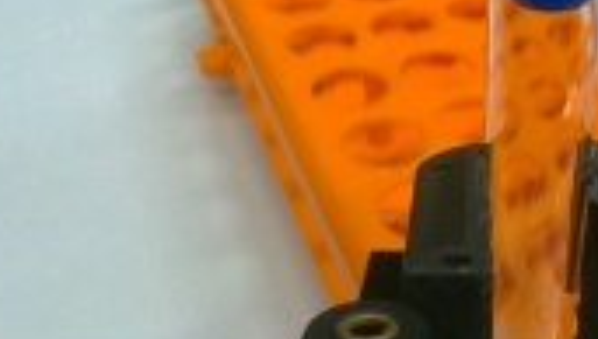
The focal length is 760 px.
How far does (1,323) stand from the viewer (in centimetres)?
20.5

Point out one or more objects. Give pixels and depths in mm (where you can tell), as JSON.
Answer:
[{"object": "orange rack", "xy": [389, 64], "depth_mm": 190}, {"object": "clear test tube", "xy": [547, 96]}]

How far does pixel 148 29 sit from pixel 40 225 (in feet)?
0.34

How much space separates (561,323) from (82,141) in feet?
0.65

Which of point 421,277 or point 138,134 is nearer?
point 421,277

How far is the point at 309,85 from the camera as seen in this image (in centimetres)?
18.6

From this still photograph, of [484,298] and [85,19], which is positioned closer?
[484,298]

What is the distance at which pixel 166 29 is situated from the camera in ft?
1.00

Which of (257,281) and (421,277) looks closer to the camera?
(421,277)

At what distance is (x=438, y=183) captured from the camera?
9.1 cm

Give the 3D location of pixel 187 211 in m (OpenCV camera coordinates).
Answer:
(-0.030, 0.012, 0.228)

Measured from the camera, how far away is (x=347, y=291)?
16.4cm

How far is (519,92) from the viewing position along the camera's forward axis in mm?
74

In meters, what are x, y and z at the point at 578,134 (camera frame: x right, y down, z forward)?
(0.029, -0.004, 0.076)

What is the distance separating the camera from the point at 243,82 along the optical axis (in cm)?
23.9

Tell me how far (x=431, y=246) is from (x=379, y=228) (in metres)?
0.07

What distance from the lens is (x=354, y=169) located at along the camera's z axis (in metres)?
0.16

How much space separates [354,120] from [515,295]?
0.09 m
